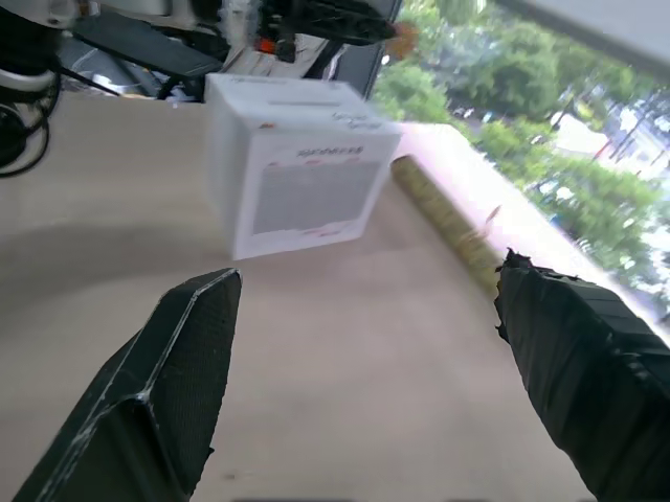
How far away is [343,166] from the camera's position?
0.394 meters

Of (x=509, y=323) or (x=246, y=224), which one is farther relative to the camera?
(x=246, y=224)

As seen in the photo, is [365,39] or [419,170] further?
[419,170]

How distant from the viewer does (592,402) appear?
67mm

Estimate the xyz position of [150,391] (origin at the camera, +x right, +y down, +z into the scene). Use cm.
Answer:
(-2.6, 2.0, 5.9)

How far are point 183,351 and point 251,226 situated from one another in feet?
1.083

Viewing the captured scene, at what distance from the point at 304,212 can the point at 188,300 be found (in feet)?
1.097

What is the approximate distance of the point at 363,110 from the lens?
41.4 centimetres

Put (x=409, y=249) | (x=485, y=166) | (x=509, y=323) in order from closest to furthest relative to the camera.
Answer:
(x=509, y=323), (x=409, y=249), (x=485, y=166)

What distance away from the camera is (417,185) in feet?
1.861

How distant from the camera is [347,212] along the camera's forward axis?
1.423 feet

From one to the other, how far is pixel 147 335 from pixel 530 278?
75 millimetres

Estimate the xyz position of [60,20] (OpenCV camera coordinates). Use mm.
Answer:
(-177, -152, 271)

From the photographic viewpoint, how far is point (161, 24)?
0.293 metres

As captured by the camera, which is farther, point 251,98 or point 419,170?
point 419,170

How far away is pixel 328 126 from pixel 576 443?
1.073 ft

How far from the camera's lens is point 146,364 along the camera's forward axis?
6.2 centimetres

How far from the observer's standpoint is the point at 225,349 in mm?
90

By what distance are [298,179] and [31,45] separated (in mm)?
213

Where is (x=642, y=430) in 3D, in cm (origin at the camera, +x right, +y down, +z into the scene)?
(4.7, 2.7, 6.1)

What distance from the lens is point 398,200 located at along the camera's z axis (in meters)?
0.587

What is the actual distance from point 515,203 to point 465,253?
23.2 cm

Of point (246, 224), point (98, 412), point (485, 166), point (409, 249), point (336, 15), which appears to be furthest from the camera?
point (485, 166)
